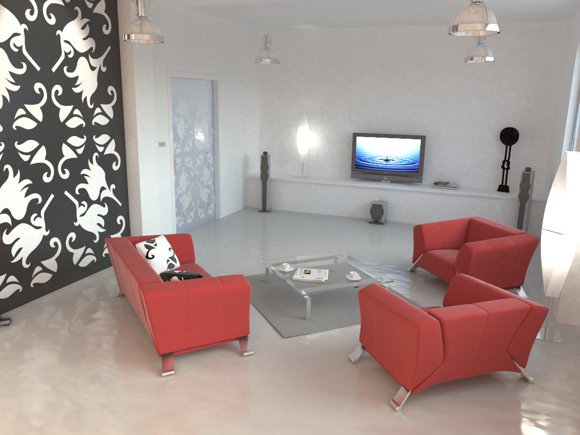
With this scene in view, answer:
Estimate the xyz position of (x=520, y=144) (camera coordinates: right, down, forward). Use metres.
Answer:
(4.06, -1.28, 8.84)

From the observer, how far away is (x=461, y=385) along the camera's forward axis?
400 centimetres

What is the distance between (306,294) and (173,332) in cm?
145

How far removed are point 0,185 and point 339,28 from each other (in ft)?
22.2

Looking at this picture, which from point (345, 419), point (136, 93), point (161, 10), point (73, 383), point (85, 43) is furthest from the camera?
point (161, 10)

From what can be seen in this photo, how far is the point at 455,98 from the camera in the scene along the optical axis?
9066mm

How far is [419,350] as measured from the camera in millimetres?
3508

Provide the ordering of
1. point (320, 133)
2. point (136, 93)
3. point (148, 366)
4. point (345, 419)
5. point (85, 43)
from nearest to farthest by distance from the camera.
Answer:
point (345, 419), point (148, 366), point (85, 43), point (136, 93), point (320, 133)

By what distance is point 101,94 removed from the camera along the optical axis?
613cm

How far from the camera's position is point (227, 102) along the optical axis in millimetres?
9150

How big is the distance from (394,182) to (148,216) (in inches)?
189

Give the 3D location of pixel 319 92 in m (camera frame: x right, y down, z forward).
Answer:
(0.58, -2.48, 9.93)

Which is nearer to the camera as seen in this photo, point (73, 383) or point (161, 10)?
point (73, 383)

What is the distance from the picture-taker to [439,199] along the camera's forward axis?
895 cm

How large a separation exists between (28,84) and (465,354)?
4.84m

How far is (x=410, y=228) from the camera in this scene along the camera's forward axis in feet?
29.0

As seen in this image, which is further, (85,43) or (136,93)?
(136,93)

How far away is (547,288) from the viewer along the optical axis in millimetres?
4749

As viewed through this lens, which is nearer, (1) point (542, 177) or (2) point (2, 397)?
(2) point (2, 397)

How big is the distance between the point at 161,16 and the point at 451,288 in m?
5.40

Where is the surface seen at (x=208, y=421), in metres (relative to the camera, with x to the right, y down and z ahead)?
(-0.57, 1.42, 3.50)

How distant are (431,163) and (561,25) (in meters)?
3.05

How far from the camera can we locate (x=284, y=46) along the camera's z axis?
32.8 ft
